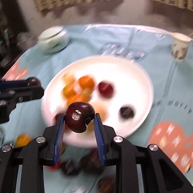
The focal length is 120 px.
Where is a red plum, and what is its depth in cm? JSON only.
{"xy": [79, 118], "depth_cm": 12.2}
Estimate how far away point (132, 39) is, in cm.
41.1
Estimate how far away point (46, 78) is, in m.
0.379
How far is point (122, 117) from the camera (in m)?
0.216
